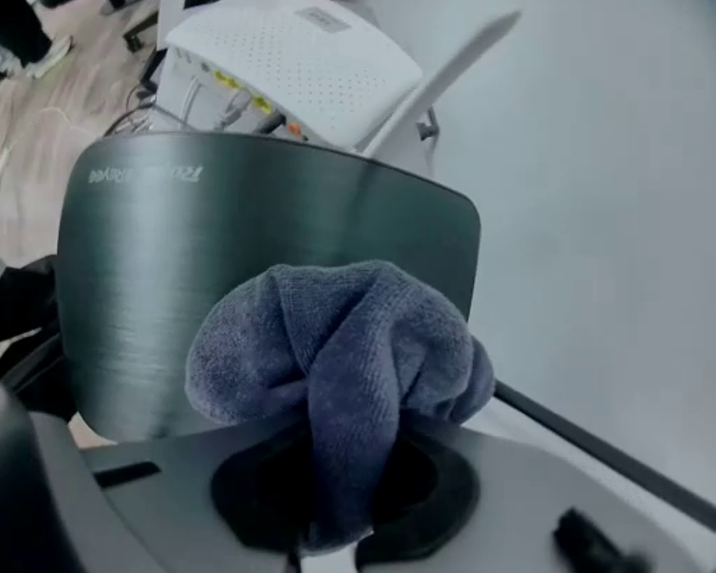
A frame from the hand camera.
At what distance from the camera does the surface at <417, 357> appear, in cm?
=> 7.7 centimetres
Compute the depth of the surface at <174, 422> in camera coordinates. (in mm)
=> 78 millimetres
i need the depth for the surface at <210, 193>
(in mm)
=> 79 millimetres
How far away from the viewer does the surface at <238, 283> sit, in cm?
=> 8.6 centimetres
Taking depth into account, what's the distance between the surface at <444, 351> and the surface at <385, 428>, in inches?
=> 1.4 inches
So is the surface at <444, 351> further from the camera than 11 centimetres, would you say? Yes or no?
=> no
